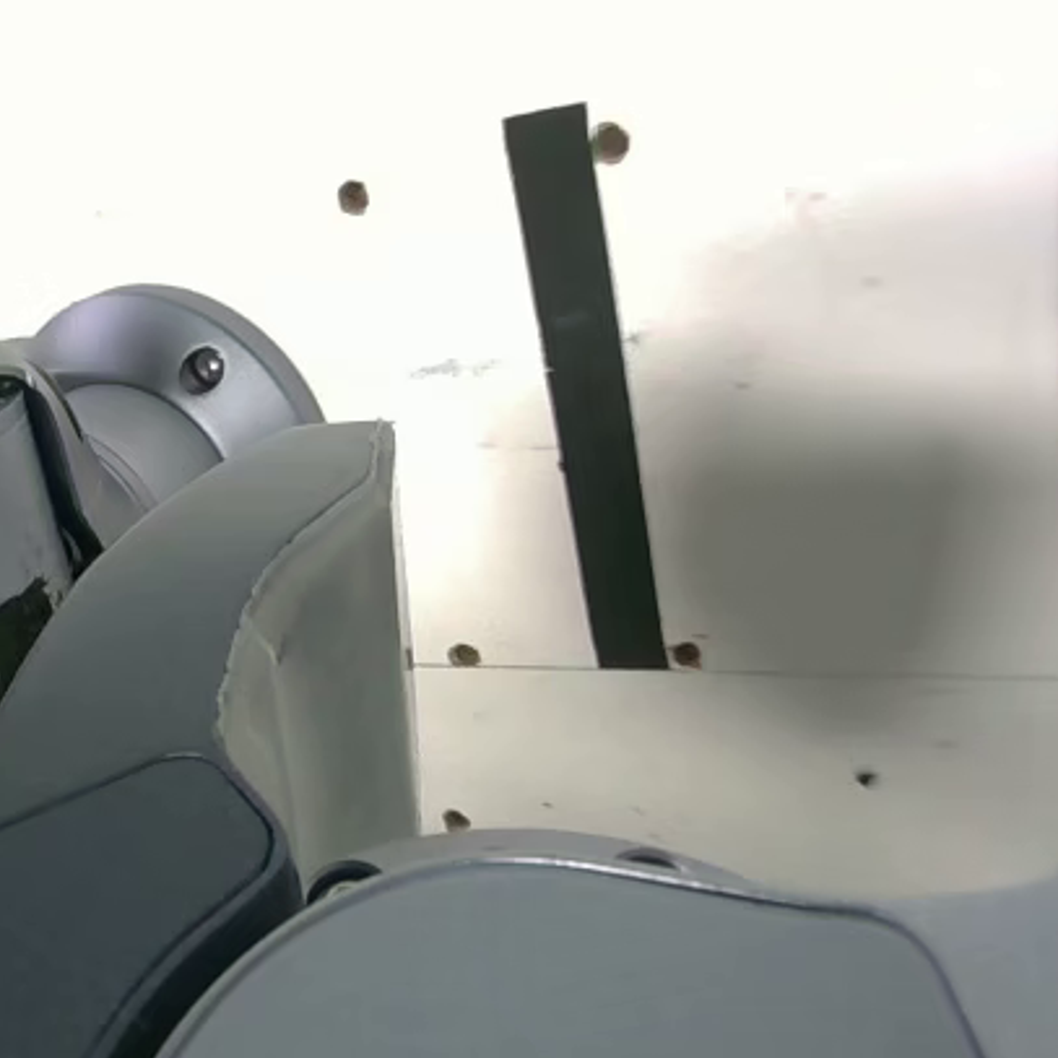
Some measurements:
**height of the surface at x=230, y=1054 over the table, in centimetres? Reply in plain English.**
It's 21.3 centimeters up.

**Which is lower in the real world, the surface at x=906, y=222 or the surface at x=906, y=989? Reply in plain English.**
It's the surface at x=906, y=222.

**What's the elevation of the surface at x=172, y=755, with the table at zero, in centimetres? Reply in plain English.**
It's 19.4 centimeters up.

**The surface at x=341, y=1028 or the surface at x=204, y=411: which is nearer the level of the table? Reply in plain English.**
It's the surface at x=204, y=411.

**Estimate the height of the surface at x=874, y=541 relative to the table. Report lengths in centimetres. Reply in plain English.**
Its height is 0.0 centimeters.

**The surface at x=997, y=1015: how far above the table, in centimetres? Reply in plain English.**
It's 20.0 centimeters up.

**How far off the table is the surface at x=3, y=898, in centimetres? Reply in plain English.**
It's 20.7 centimeters up.

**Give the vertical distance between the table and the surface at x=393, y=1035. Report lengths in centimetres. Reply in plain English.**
It's 21.0 centimeters up.

